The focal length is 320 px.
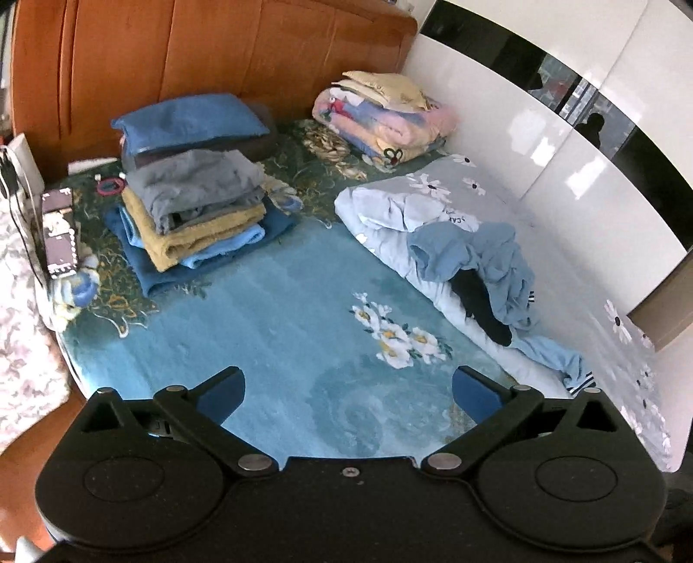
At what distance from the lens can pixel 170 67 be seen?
0.608 metres

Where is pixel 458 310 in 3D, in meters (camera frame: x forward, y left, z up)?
(0.739, -0.253, -0.055)

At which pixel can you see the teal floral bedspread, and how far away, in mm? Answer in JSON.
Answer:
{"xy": [282, 329], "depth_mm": 580}

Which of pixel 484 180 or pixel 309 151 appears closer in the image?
pixel 309 151

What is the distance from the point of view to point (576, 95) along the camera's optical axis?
1229 millimetres

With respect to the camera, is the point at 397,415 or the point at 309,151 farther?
the point at 309,151

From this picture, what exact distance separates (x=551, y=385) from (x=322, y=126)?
123.2cm

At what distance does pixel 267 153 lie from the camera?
909 millimetres

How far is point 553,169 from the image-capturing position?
1509 mm

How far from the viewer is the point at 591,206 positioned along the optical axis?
57.40 inches

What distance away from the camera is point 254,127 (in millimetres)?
801

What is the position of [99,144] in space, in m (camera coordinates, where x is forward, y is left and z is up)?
(0.596, 0.667, 0.377)

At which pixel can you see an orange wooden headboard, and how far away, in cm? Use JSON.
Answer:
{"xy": [217, 56], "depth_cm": 70.1}

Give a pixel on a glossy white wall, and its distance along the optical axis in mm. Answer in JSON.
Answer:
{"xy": [542, 143], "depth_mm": 1482}

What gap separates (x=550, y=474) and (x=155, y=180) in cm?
65.5

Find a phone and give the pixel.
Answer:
[61, 234]

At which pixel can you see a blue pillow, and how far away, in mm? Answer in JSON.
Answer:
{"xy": [191, 121], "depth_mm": 667}

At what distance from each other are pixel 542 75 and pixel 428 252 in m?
1.553

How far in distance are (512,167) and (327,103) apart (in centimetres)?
115.8

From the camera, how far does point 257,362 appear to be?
0.517 m

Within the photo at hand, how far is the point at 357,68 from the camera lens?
1237 millimetres

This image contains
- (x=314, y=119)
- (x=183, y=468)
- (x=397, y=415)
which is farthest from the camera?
(x=314, y=119)
